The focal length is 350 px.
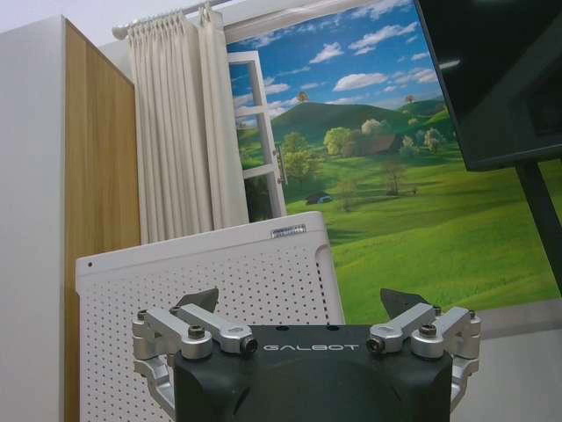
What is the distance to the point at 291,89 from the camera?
4.420 feet

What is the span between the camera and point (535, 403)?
975 mm

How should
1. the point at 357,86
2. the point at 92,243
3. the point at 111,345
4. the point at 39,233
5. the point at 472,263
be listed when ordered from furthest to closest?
the point at 357,86
the point at 472,263
the point at 92,243
the point at 39,233
the point at 111,345

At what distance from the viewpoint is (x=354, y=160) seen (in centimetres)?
123.4

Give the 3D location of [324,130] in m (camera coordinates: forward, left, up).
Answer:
(1.282, -0.154, 0.321)

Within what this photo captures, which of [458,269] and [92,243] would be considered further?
[458,269]

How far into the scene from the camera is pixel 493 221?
3.605 feet

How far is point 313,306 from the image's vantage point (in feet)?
2.11

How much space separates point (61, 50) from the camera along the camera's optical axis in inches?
37.59

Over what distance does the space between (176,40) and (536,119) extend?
1255mm

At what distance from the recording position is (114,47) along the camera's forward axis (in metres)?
1.55

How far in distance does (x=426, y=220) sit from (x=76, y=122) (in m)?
1.10

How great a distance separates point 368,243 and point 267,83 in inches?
29.13

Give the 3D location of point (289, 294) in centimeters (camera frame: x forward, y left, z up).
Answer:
(65.5, -1.2, -14.7)

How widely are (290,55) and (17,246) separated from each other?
3.708 feet

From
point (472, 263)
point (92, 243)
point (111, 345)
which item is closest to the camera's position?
point (111, 345)

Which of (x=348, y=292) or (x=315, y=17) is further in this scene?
(x=315, y=17)

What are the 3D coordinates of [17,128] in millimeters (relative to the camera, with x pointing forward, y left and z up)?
(917, 714, 238)

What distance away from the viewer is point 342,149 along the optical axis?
4.108 ft

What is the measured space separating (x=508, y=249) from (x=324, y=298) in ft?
2.50

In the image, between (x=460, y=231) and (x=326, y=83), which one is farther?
(x=326, y=83)

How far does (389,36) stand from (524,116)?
0.64m

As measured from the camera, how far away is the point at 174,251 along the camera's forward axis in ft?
2.36
